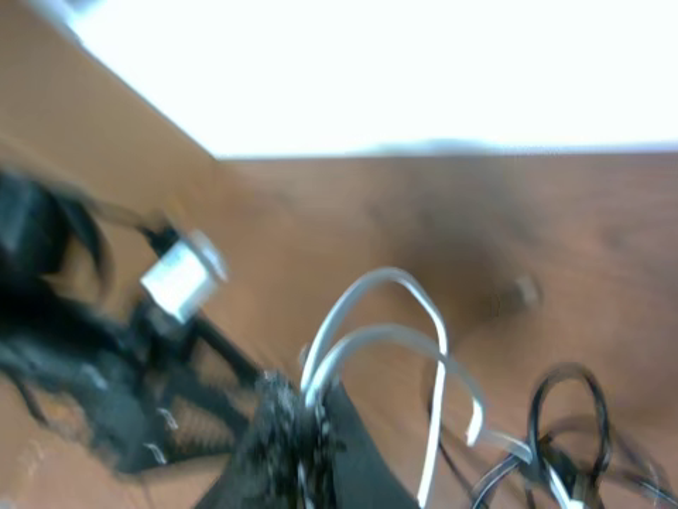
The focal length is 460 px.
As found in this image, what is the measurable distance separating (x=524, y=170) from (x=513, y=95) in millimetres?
81

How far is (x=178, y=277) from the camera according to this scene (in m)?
0.258

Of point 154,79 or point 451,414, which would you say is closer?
point 451,414

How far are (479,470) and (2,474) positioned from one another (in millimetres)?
902

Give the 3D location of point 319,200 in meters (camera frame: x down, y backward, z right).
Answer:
(-0.081, -0.686, -0.030)

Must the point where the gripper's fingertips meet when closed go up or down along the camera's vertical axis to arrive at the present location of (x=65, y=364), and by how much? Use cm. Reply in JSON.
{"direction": "down", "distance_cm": 2.8}

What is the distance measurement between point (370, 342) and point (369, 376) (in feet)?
0.126

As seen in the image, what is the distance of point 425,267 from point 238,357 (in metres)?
0.267

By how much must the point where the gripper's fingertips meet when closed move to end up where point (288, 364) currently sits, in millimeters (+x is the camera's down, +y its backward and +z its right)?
(103, -479, -55)

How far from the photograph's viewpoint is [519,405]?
415 millimetres

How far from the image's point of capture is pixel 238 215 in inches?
31.08

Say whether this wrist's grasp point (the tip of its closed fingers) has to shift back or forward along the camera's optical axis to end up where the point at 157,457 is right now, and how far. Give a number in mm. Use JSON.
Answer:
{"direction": "forward", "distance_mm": 143}

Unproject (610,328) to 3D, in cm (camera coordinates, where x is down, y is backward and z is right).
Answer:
(6.2, -40.5, 22.6)

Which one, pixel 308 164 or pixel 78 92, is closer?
pixel 308 164

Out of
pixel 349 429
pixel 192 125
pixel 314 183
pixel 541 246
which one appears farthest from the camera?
pixel 192 125

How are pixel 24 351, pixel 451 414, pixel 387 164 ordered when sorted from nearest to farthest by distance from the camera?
pixel 24 351, pixel 451 414, pixel 387 164

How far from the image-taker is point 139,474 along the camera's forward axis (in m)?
0.233

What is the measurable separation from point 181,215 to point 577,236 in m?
0.708

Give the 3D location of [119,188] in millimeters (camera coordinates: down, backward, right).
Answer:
(-133, -885, -444)

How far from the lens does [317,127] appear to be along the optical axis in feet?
2.422

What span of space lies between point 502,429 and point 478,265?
6.50 inches

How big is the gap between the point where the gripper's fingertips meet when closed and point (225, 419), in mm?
175

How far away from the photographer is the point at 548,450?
382 mm

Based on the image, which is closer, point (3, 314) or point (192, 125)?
point (3, 314)

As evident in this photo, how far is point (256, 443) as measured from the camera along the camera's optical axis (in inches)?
2.58

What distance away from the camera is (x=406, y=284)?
0.535 metres

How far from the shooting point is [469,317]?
477mm
